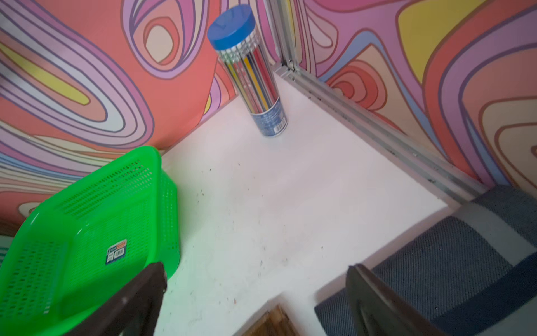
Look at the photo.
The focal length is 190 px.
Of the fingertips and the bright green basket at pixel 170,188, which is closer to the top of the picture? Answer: the bright green basket at pixel 170,188
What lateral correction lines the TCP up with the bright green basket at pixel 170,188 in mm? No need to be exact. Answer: 191 mm to the left
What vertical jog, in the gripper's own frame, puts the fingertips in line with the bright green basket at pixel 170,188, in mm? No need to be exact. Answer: 124 mm down
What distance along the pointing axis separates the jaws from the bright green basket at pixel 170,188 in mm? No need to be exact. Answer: 269 mm
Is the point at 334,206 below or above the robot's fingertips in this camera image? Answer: above
